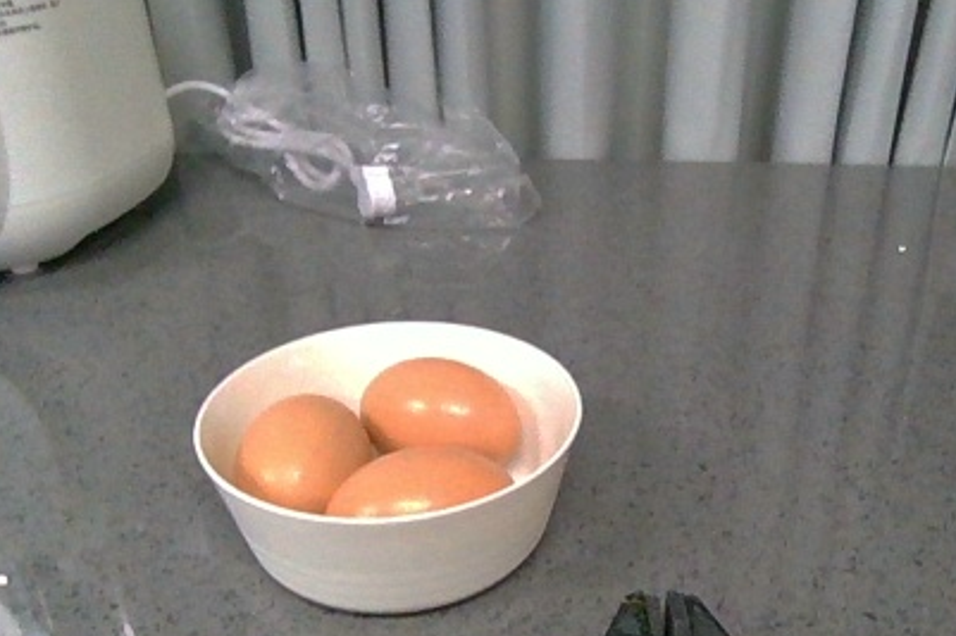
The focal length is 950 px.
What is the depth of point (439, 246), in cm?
55.8
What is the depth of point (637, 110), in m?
0.72
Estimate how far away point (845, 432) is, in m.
0.38
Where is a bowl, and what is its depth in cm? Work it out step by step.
Location: (413, 563)
Edge pixels: (203, 468), (563, 468)
Apparent span = 563 − 203 = 360 px
Physical span ≈ 10.6 cm
Distance from the camera = focal length × physical span / apparent span = 950 × 10.6 / 360 = 28.0 cm
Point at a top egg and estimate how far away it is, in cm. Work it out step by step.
Location: (420, 398)
Edge pixels: (363, 399), (517, 416)
Apparent span = √((517 − 363)² + (416 − 399)²) = 155 px
Physical span ≈ 5.4 cm
Distance from the camera = focal length × physical span / apparent span = 950 × 5.4 / 155 = 33.1 cm
